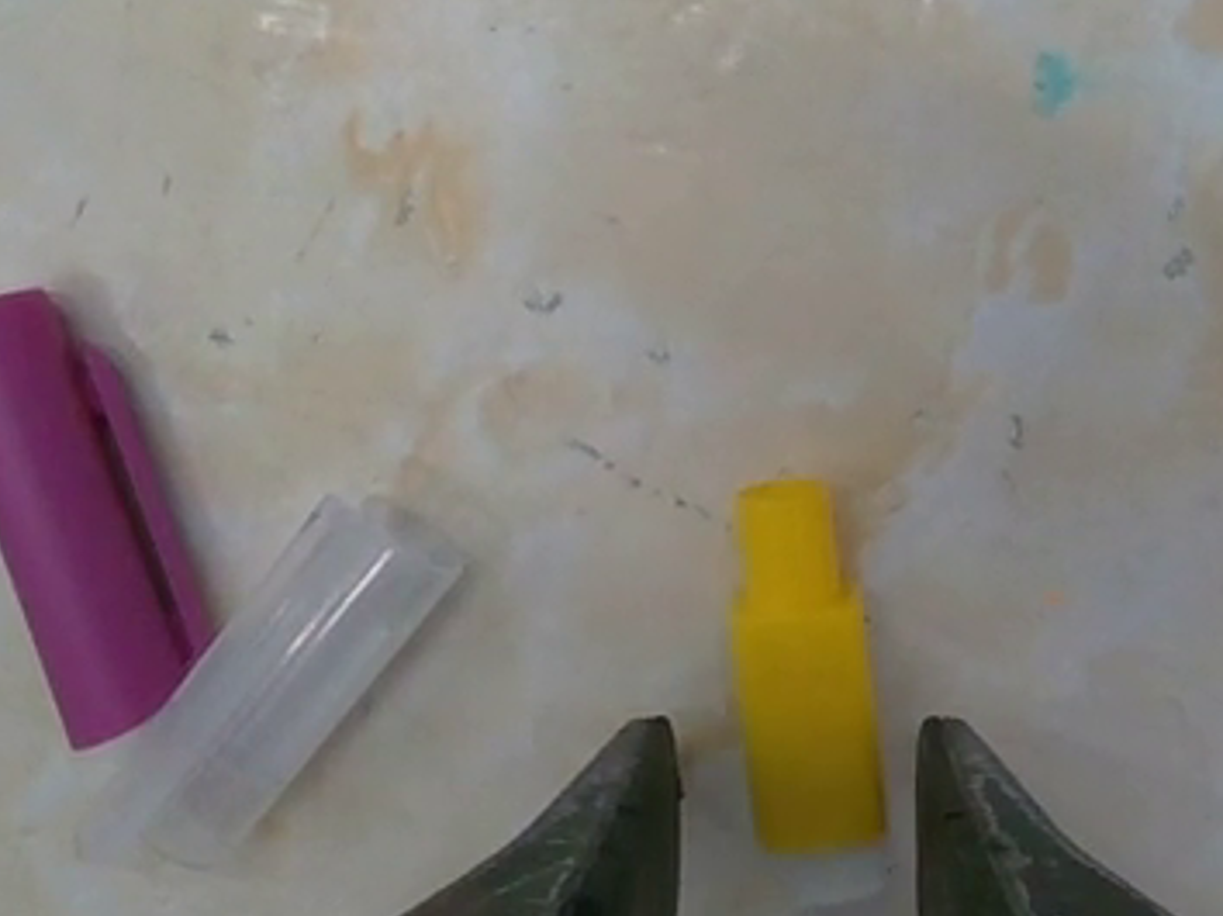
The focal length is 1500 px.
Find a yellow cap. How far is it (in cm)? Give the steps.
Pixel: (799, 620)
Edges: (780, 481), (822, 849)
Size in the image = sqrt((822 - 780)^2 + (849 - 481)^2) = 370 px
Actual size: about 3.6 cm
Distance = focal length * actual size / size in the image = 1500 * 3.6 / 370 = 14.6 cm
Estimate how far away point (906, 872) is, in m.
0.159
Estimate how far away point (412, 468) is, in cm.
14.5
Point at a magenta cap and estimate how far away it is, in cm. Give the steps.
Pixel: (46, 423)
Edges: (0, 295), (153, 714)
Size in the image = sqrt((153 - 0)^2 + (714 - 295)^2) = 446 px
Actual size: about 4.0 cm
Distance = focal length * actual size / size in the image = 1500 * 4.0 / 446 = 13.5 cm
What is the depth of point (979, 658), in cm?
15.3
